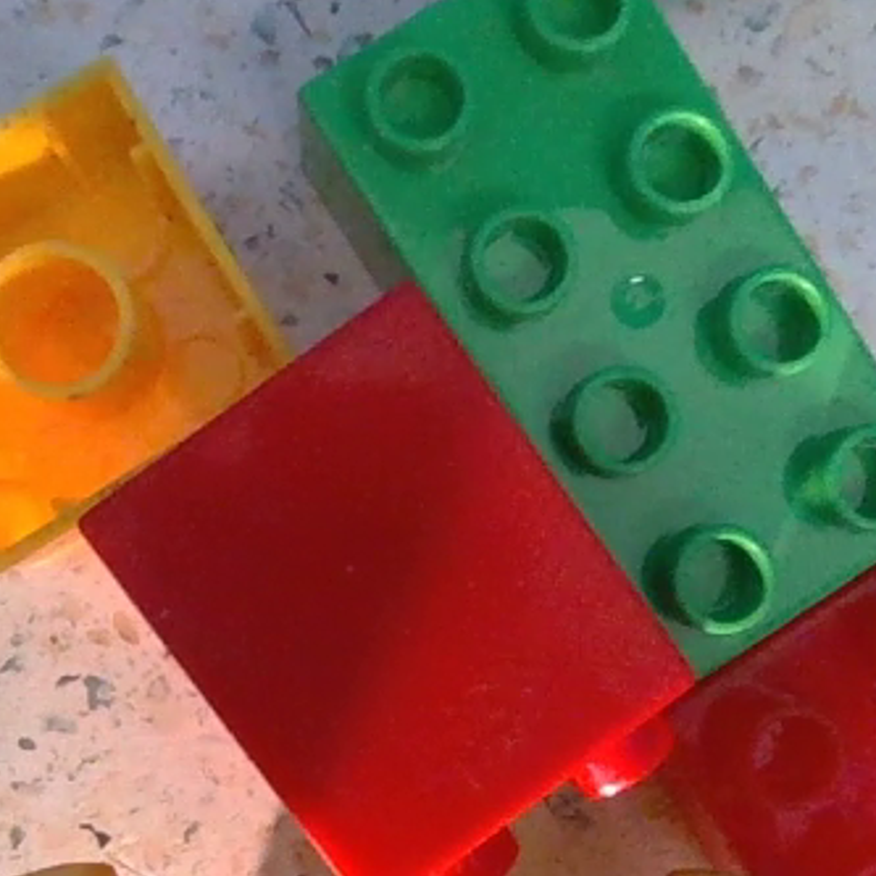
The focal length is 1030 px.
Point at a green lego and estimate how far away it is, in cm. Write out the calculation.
Pixel: (527, 153)
Endpoints: (431, 8), (807, 608)
Span in pixels = sqrt((807 - 431)^2 + (608 - 8)^2) = 708 px
Physical span: about 6.2 cm
Distance = focal length * physical span / span in pixels = 1030 * 6.2 / 708 = 9.0 cm
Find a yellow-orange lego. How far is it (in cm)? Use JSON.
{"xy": [38, 301], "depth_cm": 8.9}
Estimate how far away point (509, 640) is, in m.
0.08
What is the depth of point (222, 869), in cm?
10.9
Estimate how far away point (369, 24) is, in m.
0.11
